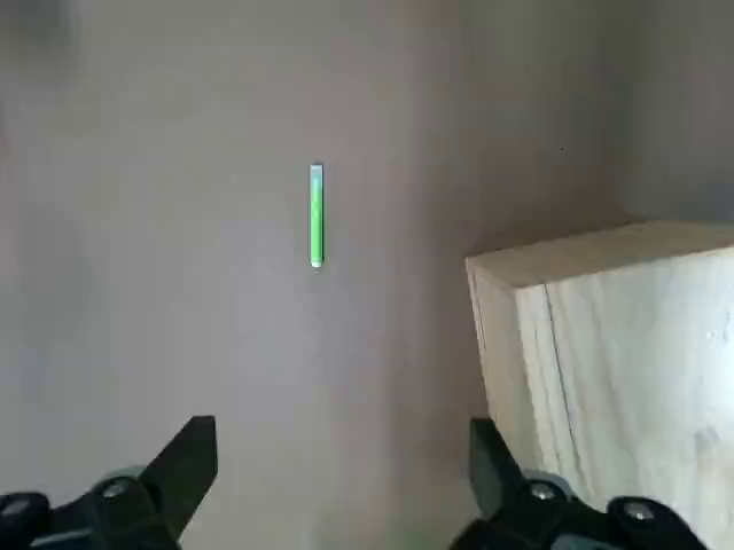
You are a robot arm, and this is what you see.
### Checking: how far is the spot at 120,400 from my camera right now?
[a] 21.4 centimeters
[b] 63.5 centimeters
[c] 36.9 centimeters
b

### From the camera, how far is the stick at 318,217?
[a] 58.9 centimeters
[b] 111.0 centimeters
a

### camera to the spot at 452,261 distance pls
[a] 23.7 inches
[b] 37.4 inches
a

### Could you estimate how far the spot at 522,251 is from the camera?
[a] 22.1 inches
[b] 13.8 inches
a

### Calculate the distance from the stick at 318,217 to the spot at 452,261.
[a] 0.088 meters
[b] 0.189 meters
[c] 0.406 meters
b

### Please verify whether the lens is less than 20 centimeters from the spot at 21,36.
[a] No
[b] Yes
a

